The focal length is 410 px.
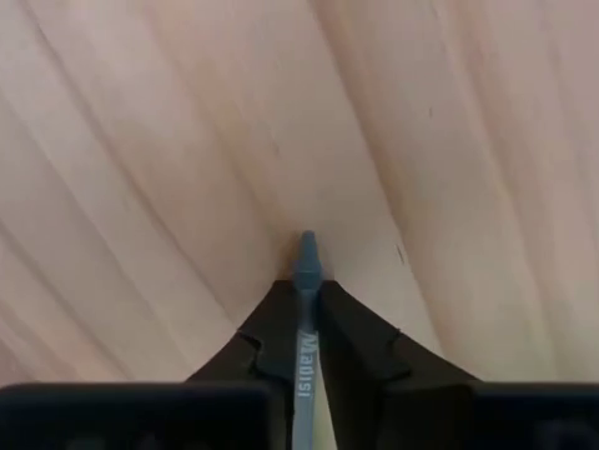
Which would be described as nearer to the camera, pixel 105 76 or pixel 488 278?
pixel 105 76

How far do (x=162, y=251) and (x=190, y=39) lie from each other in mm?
49

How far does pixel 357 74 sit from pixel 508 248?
57mm

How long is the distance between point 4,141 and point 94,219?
2.5cm

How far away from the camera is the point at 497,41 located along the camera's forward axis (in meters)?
0.085

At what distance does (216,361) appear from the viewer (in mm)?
63

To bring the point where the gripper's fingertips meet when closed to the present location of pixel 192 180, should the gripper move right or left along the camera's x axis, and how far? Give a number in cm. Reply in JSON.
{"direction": "left", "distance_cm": 2.7}

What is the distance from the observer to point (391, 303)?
108 millimetres

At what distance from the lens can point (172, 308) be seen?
0.104m

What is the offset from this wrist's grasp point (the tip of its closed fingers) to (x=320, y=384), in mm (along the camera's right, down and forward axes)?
(3, 26, 7)

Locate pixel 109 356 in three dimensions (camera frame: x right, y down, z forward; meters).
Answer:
(-0.053, 0.037, 0.109)

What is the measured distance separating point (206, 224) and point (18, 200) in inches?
1.75

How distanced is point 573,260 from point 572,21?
5.6 cm

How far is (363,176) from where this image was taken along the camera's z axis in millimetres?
94

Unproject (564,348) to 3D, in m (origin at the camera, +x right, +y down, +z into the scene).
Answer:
(0.073, 0.034, 0.117)

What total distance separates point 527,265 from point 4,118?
5.03 inches

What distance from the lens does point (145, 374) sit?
0.367 ft

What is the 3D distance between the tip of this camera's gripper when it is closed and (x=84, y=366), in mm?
67

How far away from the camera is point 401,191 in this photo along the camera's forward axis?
0.315ft

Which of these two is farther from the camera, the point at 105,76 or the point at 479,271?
the point at 479,271

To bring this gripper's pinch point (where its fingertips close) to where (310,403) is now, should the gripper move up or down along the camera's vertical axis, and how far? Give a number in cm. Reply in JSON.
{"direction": "down", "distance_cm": 3.1}

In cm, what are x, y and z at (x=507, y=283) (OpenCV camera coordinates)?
(5.3, 1.5, 10.8)

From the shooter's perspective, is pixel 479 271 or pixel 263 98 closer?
pixel 263 98

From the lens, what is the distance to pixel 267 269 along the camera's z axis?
10.2 centimetres

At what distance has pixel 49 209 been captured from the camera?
92 millimetres
